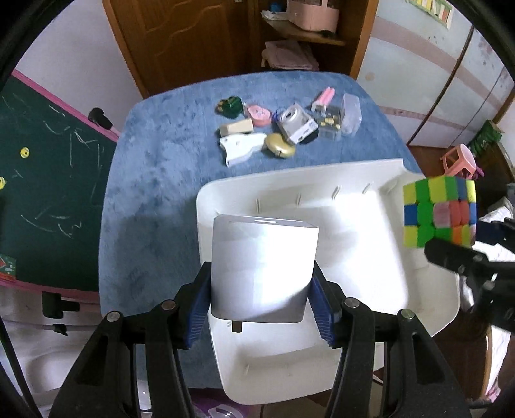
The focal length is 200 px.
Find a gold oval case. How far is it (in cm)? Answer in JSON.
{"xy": [280, 146], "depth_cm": 30.1}
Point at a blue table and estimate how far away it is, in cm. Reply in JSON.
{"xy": [154, 180], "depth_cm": 31.1}
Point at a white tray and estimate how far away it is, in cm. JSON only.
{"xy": [354, 206], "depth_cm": 28.2}
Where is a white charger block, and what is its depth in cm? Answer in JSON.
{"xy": [262, 267], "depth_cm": 8.9}
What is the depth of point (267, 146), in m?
0.306
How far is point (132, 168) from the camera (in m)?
0.324
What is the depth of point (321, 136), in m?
0.337
